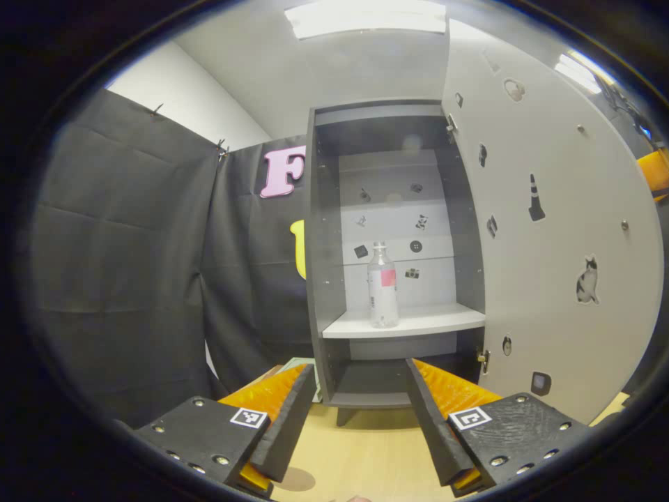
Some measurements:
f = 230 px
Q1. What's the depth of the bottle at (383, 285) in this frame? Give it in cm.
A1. 46.6cm

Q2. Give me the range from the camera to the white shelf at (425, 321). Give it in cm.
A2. 46.8cm

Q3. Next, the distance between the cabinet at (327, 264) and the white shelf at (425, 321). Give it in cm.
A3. 29.4cm

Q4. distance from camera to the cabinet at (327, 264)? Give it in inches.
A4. 22.5in

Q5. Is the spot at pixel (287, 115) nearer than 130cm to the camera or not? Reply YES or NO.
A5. NO

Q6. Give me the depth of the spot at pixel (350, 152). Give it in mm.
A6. 782mm

